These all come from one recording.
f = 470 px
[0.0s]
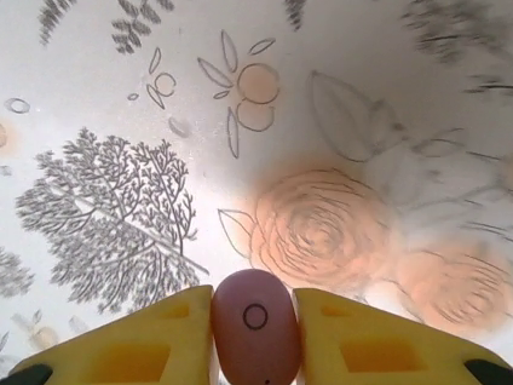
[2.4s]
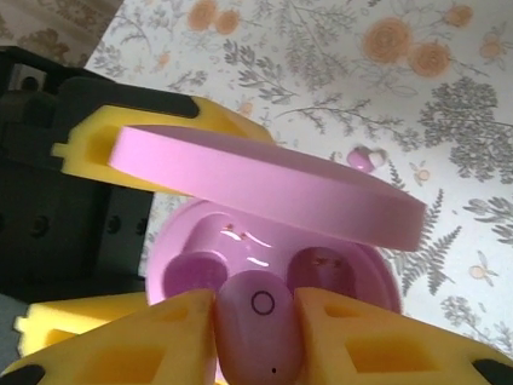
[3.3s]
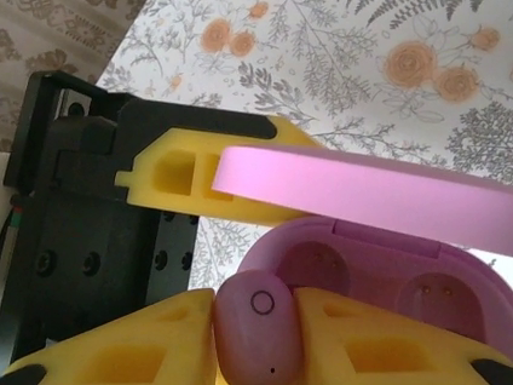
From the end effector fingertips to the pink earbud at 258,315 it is 1.4 cm.
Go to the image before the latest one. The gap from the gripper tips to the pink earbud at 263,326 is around 1.4 cm.
